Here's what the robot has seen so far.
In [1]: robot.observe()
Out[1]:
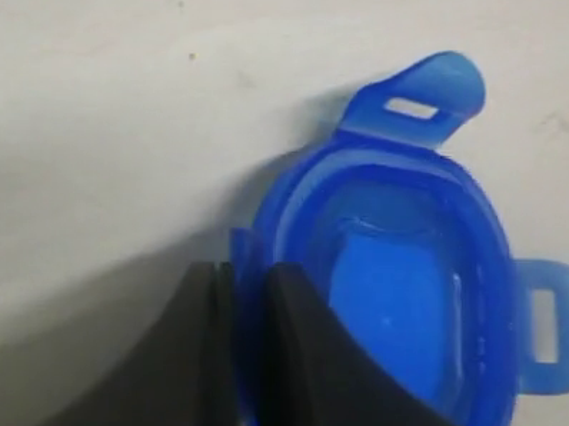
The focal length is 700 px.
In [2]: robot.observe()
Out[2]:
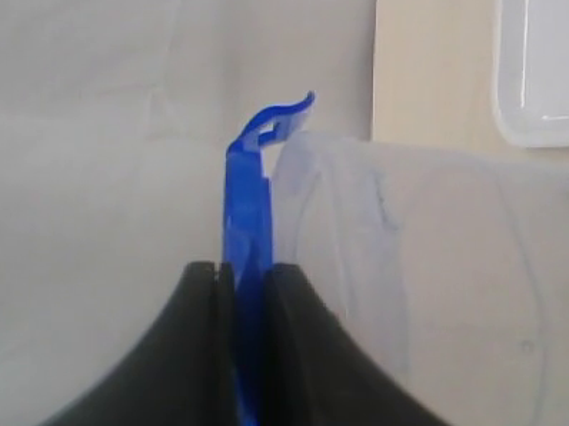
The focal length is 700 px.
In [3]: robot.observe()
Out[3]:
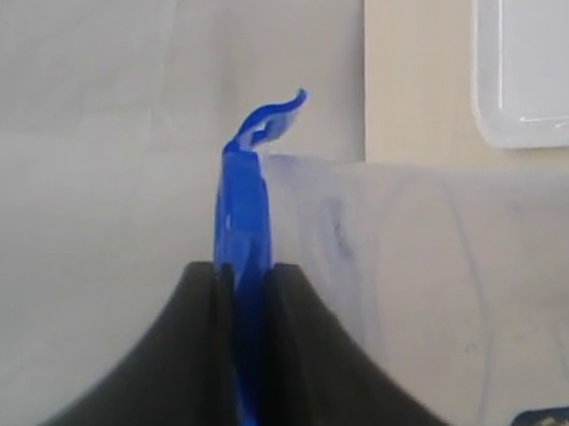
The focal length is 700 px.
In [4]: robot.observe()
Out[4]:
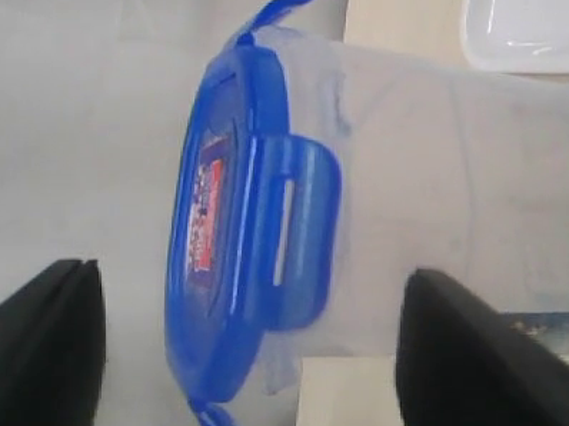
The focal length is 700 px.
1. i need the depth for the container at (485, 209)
151 mm.
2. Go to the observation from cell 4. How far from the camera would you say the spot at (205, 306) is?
155 mm.
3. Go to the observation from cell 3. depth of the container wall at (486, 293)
160 mm.
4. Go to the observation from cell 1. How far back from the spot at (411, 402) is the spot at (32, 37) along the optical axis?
72 mm.
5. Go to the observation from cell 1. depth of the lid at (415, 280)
164 mm.
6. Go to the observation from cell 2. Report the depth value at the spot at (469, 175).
151 mm.
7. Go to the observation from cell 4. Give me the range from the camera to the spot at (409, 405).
116 mm.
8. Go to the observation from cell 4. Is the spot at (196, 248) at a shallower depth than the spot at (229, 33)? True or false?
True.
